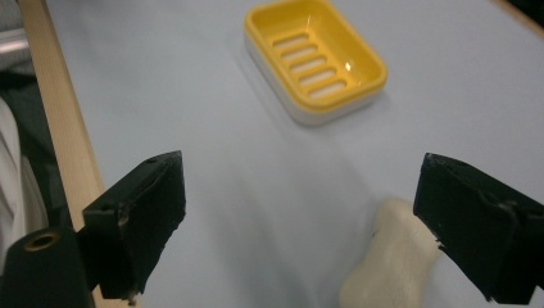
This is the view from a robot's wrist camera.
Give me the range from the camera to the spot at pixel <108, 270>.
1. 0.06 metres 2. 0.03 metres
1. 0.06 metres
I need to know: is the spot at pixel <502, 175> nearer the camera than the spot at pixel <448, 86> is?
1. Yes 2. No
1. Yes
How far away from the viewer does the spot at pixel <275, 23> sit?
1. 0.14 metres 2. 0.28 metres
2. 0.28 metres
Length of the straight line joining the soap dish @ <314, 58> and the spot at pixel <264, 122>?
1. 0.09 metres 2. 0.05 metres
1. 0.09 metres
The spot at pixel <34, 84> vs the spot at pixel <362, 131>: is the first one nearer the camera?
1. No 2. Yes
1. No
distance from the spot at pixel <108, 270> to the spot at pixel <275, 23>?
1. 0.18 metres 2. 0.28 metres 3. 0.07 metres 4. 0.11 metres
2. 0.28 metres
